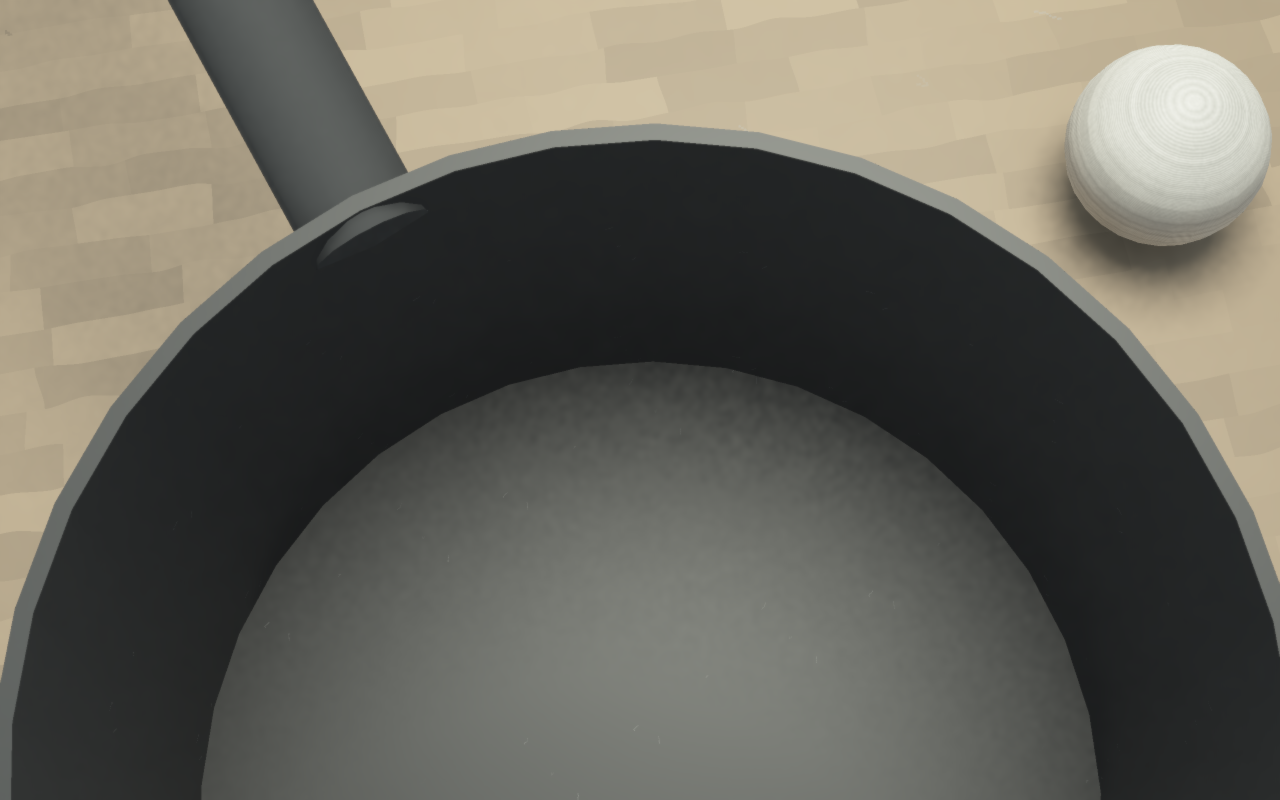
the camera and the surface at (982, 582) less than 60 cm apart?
yep
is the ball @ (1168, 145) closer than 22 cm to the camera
nope
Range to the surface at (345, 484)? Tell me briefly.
The estimated depth of the surface at (345, 484) from the camera is 40 cm.
